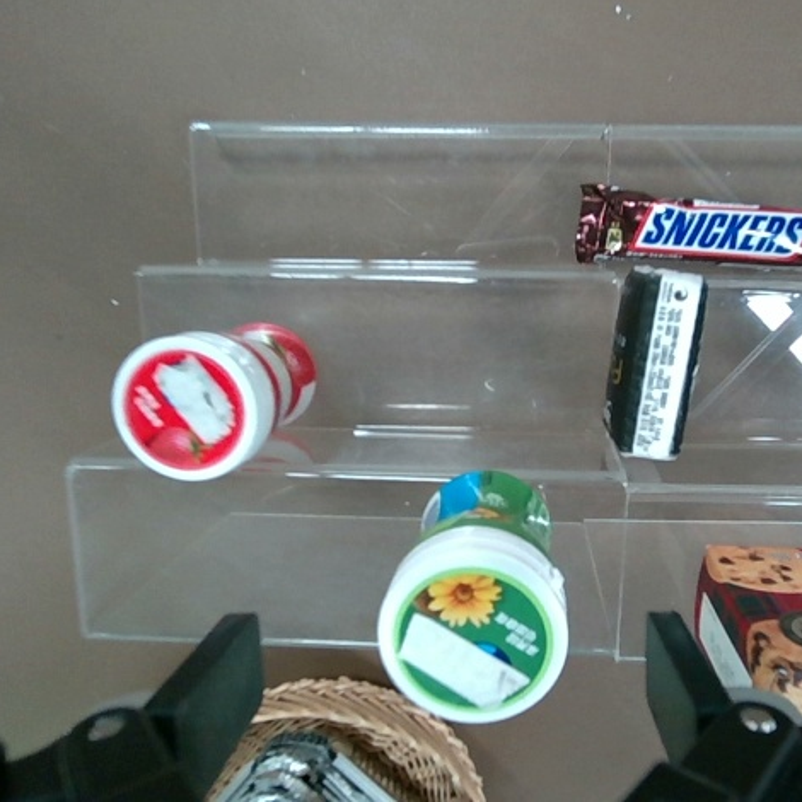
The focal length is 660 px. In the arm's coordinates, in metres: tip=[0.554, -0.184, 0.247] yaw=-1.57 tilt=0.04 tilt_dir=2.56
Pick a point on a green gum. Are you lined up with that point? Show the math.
Green gum: pixel (473, 620)
Where the gripper would land: (465, 568)
Offset right in the picture: about 0.002 m
Offset up in the picture: about -0.015 m
Picture right, in the arm's axes = (cos(yaw), sin(yaw)) = (cos(-1.57), sin(-1.57)) = (0.001, -1.000)
Picture up, in the arm's axes = (-sin(yaw), cos(yaw)) = (1.000, 0.001)
Move = offset right * picture right + offset up * picture up = 0.002 * (0.001, -1.000) + (-0.015) * (1.000, 0.001) = (-0.015, -0.002) m
Target = tip + move = (0.554, -0.184) + (-0.015, -0.002) = (0.539, -0.186) m
Length of the move = sqrt((-0.015)^2 + (-0.002)^2) = 0.015 m
Lined up (within 0.02 m)? 0.015 < 0.02, so yes
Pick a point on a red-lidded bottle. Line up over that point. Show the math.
Red-lidded bottle: pixel (207, 401)
Where the gripper would land: (465, 568)
Offset right in the picture: about -0.098 m
Offset up in the picture: about 0.038 m
Picture right, in the arm's axes = (cos(yaw), sin(yaw)) = (cos(-1.57), sin(-1.57)) = (0.001, -1.000)
Picture up, in the arm's axes = (-sin(yaw), cos(yaw)) = (1.000, 0.001)
Move = offset right * picture right + offset up * picture up = -0.098 * (0.001, -1.000) + 0.038 * (1.000, 0.001) = (0.038, 0.098) m
Target = tip + move = (0.554, -0.184) + (0.038, 0.098) = (0.592, -0.086) m
Length of the move = sqrt(0.038^2 + 0.098^2) = 0.105 m
Already lined up (within 0.02 m)? 0.105 >= 0.02, so no
